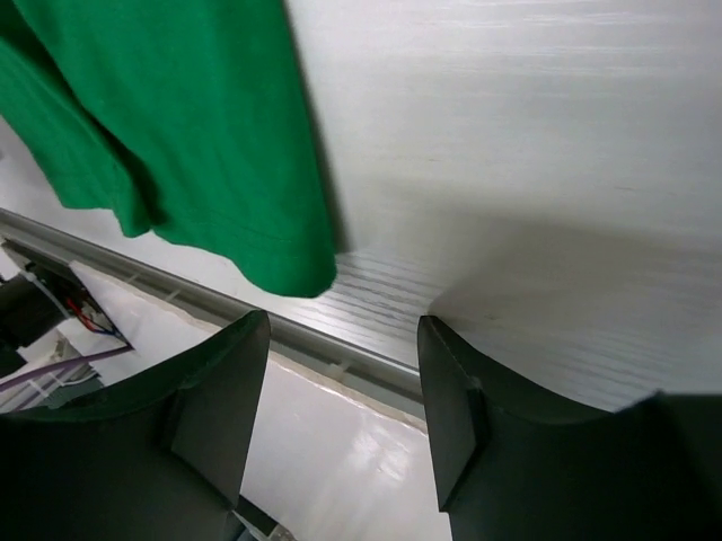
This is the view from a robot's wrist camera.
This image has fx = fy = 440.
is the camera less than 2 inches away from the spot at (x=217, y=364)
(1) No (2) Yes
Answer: 1
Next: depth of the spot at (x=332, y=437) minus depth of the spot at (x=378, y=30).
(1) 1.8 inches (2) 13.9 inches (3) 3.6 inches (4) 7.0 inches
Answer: 4
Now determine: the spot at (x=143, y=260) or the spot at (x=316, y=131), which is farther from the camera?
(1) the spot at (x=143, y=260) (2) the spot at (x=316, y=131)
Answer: 1
